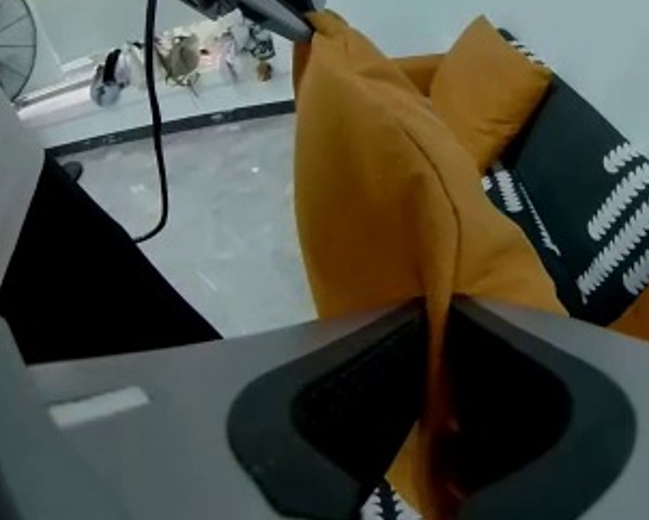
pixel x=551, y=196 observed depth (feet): 2
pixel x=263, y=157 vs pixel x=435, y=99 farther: pixel x=263, y=157
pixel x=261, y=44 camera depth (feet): 5
